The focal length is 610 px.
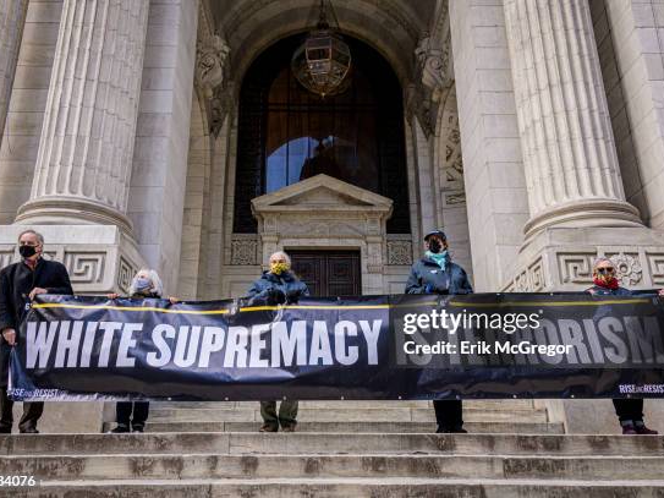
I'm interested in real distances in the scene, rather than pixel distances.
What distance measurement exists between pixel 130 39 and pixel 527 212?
7.44m

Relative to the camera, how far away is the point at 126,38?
1048cm

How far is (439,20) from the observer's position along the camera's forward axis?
623 inches

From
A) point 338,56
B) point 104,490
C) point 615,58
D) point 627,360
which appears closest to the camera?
point 104,490

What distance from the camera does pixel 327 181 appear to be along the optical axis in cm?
1814

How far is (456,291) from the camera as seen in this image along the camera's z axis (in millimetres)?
7073

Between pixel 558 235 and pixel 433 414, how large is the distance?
3.03m

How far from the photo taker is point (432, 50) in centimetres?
1620

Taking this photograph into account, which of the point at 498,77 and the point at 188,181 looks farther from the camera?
the point at 188,181

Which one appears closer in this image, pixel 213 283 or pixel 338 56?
pixel 338 56

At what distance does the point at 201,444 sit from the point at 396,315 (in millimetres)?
2515

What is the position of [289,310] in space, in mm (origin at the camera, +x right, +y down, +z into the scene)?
(-480, 685, 6837)

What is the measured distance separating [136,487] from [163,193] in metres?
7.07

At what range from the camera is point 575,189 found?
9.10 m

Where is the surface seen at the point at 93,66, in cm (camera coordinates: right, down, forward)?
(-387, -295, 983)

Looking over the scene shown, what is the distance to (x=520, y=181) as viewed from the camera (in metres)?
10.5

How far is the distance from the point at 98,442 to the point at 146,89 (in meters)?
7.56

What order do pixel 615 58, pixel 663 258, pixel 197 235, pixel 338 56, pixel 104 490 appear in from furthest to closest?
pixel 197 235 → pixel 338 56 → pixel 615 58 → pixel 663 258 → pixel 104 490

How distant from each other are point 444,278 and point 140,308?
3503mm

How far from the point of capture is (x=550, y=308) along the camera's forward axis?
6867 mm

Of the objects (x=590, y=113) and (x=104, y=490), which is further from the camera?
(x=590, y=113)

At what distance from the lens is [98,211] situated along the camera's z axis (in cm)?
899

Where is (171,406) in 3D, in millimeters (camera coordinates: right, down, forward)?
(-2249, 2214, 8533)
